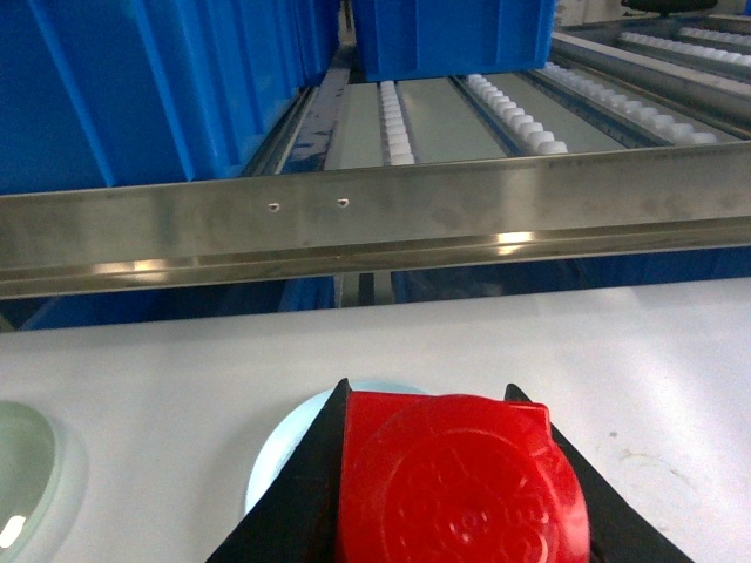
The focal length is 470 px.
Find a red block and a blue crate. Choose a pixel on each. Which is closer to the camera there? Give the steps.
Red block: at (454, 477), depth: about 6.1 cm
Blue crate: at (407, 38), depth: about 75.7 cm
Compare the depths: 6.1 < 75.7
Closer: red block
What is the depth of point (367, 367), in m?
0.445
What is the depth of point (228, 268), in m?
0.411
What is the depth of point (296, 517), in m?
0.062
